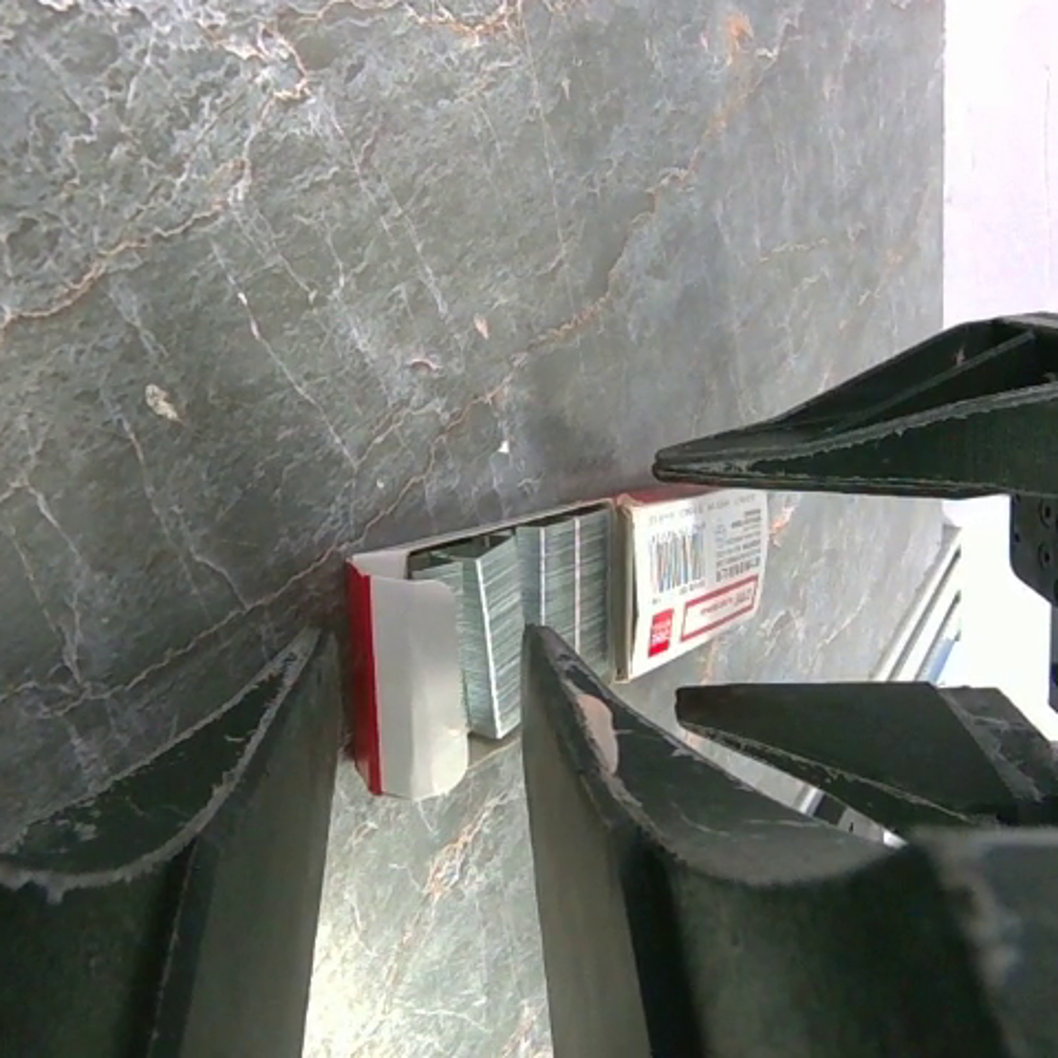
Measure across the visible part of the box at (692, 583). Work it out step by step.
True size ~ 3.8 cm
Endpoints: (692, 488), (692, 649)
Size in the image = 649 - 488 = 161 px
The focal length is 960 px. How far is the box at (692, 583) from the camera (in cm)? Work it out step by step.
Distance = focal length * true size / size in the image = 960 * 3.8 / 161 = 22.7 cm
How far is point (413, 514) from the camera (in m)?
0.169
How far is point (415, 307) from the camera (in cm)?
16.4
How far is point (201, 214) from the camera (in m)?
0.129
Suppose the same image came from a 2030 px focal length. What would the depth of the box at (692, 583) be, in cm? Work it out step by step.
Distance = focal length * true size / size in the image = 2030 * 3.8 / 161 = 47.9 cm
